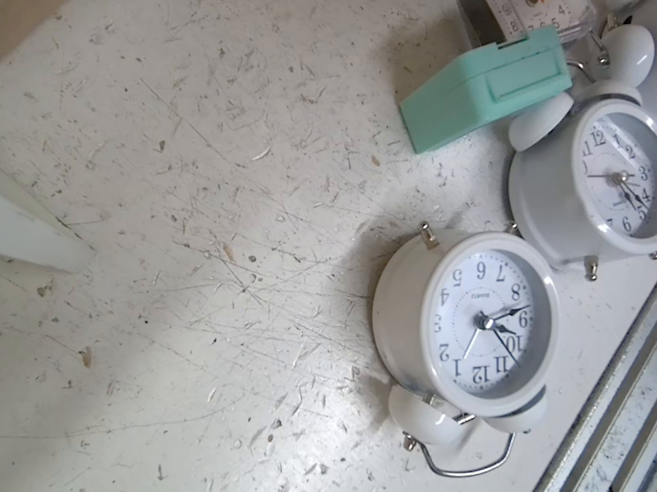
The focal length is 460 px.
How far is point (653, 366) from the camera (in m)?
0.30
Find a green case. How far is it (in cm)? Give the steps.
Pixel: (497, 80)
Opposite edges: (469, 51), (498, 119)
Apparent size = √((498 − 469)² + (119 − 51)²) = 74 px
Real size ≈ 3.1 cm
Distance from the camera = focal length × real size ÷ apparent size = 460 × 3.1 ÷ 74 = 19.3 cm
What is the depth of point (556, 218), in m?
0.25
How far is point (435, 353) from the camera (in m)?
0.20
